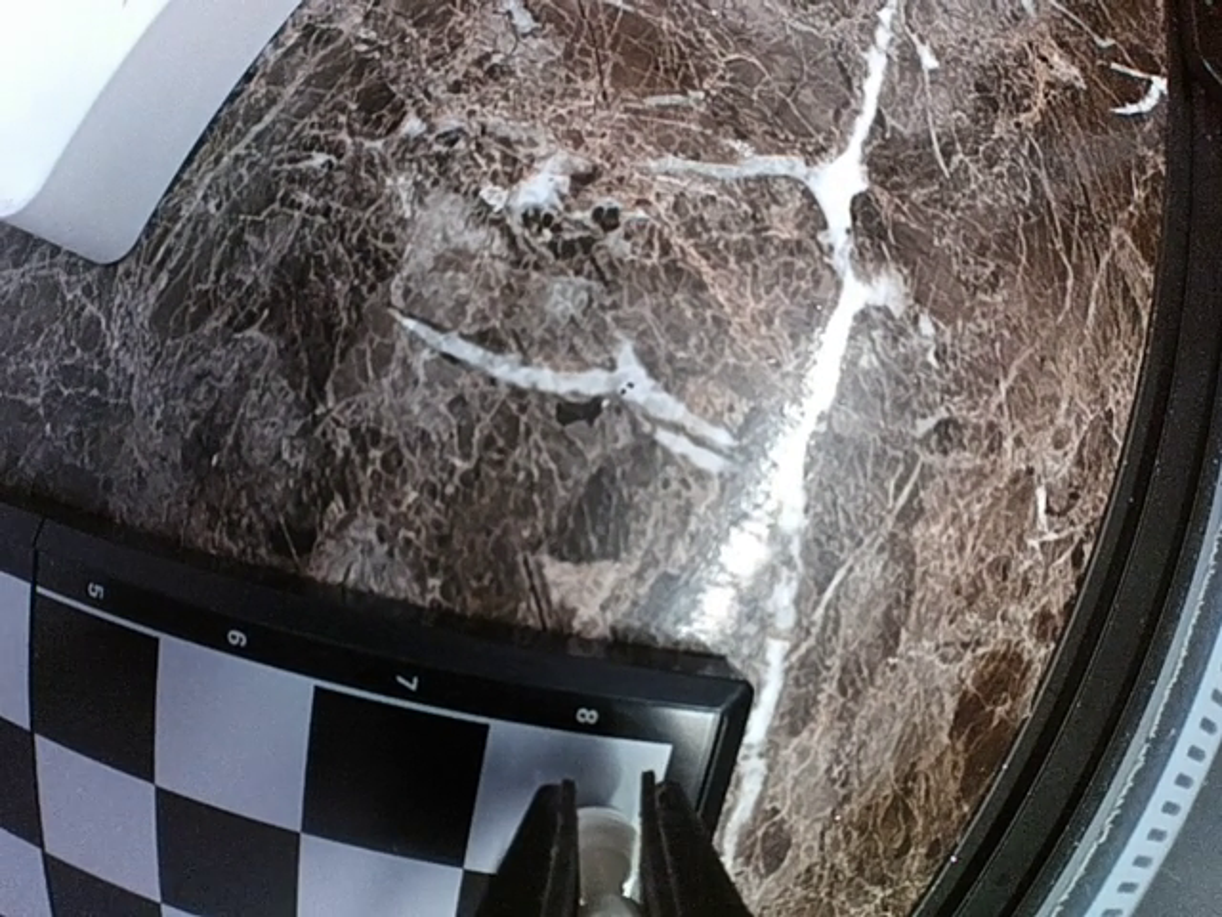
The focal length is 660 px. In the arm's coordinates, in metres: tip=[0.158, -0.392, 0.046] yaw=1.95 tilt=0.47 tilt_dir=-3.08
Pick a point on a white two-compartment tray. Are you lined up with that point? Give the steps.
White two-compartment tray: at (104, 148)
Where the gripper would land: (595, 767)
Gap right in the picture: about -0.091 m
Gap up in the picture: about 0.113 m
Picture right, in the arm's axes = (cos(yaw), sin(yaw)) = (cos(1.95), sin(1.95)) = (-0.370, 0.929)
Picture up, in the arm's axes = (-sin(yaw), cos(yaw)) = (-0.929, -0.370)
Move = gap right * picture right + gap up * picture up = -0.091 * (-0.370, 0.929) + 0.113 * (-0.929, -0.370) = (-0.071, -0.126) m
Target = tip + move = (0.158, -0.392) + (-0.071, -0.126) = (0.087, -0.518) m
Distance to move = sqrt((-0.071)^2 + (-0.126)^2) = 0.145 m
Lined up (within 0.02 m)? 0.145 >= 0.02, so no
